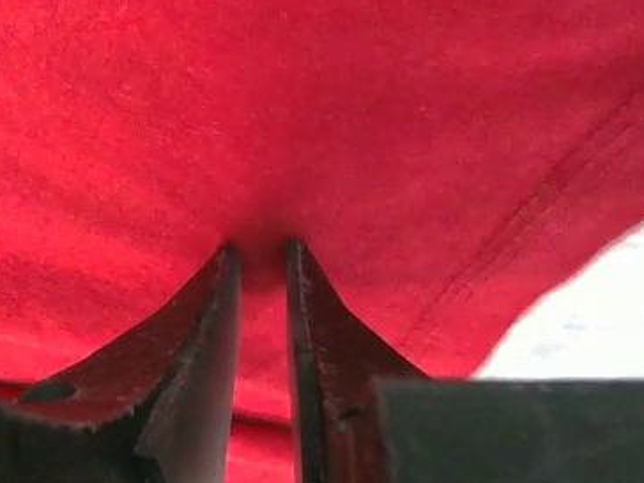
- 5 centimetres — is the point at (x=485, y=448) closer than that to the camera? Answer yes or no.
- Yes.
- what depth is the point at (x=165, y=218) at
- ~13.5 centimetres.
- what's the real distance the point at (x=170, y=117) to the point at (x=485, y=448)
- ~9.5 centimetres.
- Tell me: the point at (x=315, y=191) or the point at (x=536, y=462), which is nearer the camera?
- The point at (x=536, y=462).
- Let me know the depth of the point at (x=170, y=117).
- ~11.7 centimetres.
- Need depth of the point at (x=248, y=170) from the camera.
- ~12.8 centimetres.
